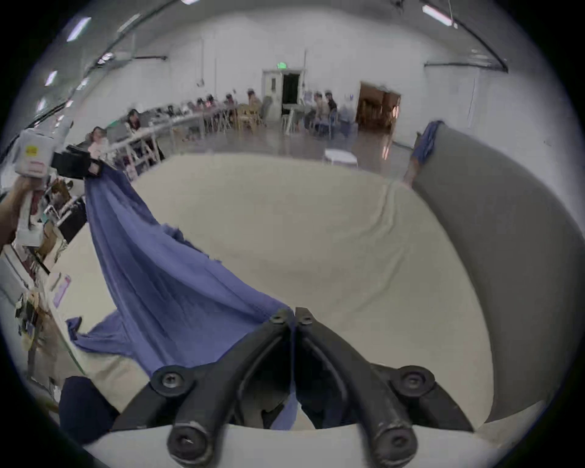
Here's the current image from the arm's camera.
Depth estimate for the surface at (241, 263), please. In cm, please.
47.8
depth from camera for the surface at (169, 106)
In cm, please.
512.8
whats closer to the camera the surface at (228, 250) or the surface at (410, 104)
surface at (228, 250)
How far does the surface at (389, 238) lie from the point of view of this shot? In cm, please.
60.1
At what distance from the camera does the surface at (408, 124) appear? In cm, please.
485.9
Looking at this photo, what's the depth of the surface at (266, 175)? In cm, please.
91.0
